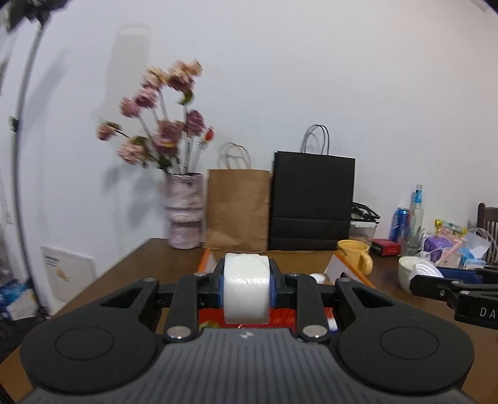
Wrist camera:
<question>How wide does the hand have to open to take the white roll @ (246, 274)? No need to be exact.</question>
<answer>2 cm</answer>
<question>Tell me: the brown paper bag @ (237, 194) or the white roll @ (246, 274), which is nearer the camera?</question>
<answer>the white roll</answer>
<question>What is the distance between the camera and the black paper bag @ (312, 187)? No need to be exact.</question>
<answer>67 cm</answer>
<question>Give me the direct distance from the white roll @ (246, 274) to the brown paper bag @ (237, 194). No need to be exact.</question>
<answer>63 cm</answer>
